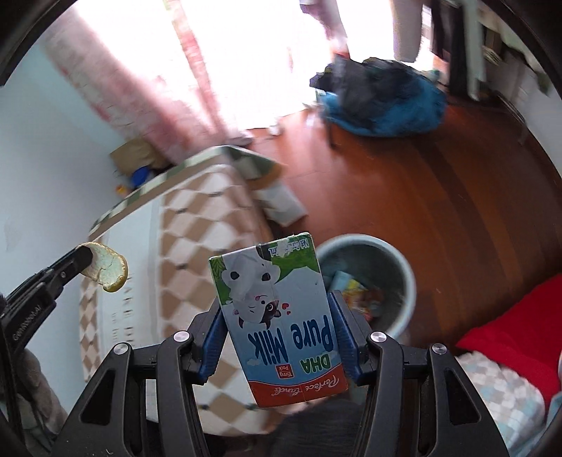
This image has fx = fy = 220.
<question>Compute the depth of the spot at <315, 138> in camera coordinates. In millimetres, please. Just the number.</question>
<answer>959</answer>
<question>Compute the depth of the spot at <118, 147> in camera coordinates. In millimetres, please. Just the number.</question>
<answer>951</answer>
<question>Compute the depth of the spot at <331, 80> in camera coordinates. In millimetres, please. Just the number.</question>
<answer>791</answer>
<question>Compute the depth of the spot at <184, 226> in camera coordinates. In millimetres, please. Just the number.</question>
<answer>382</answer>
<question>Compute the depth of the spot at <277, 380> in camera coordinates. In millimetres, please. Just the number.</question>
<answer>87</answer>
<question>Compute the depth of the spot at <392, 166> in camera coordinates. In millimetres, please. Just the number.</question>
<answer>785</answer>
